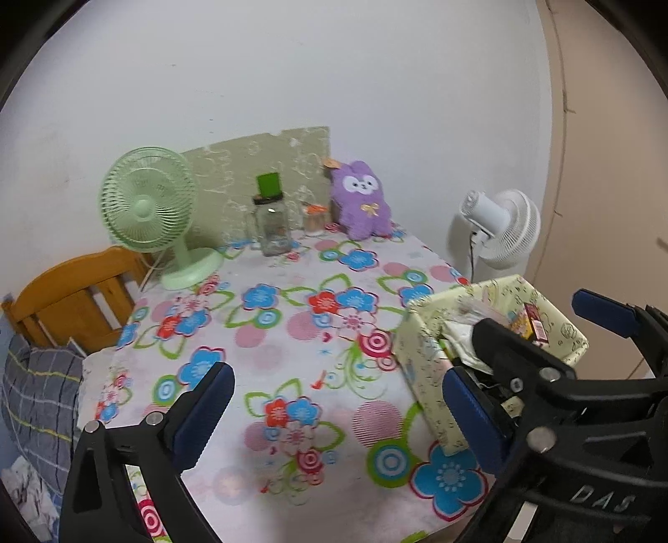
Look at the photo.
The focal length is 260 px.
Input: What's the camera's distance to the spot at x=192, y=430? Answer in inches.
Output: 2.7
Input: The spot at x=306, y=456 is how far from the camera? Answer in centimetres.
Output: 22.9
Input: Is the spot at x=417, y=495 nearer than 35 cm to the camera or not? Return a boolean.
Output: True
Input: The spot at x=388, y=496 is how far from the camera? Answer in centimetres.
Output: 18.6
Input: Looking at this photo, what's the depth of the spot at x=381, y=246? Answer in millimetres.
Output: 589
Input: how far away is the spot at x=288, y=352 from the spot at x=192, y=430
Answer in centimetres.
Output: 28.3
